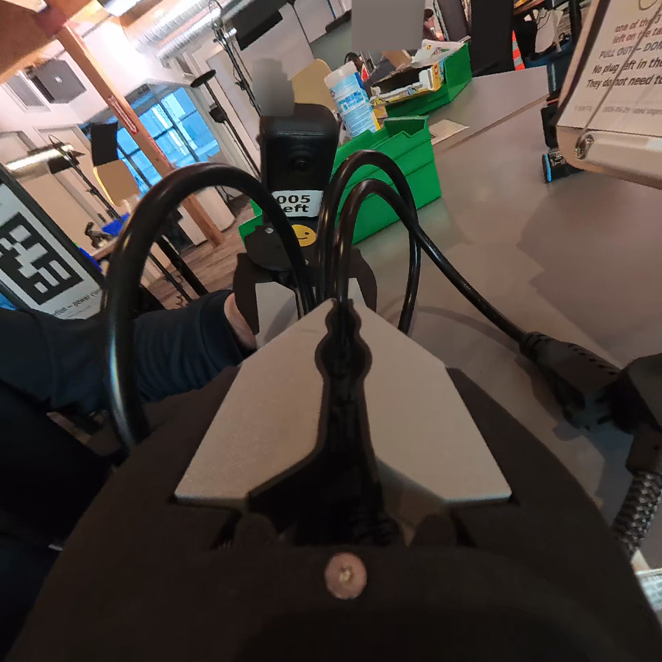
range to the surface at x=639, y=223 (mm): 258
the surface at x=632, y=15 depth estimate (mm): 180
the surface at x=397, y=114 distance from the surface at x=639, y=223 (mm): 1020
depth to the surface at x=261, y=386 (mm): 90
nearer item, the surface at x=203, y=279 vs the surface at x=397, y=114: surface at x=397, y=114
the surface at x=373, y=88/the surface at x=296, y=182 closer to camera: surface at x=296, y=182
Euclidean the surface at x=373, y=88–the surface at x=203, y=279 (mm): 3502
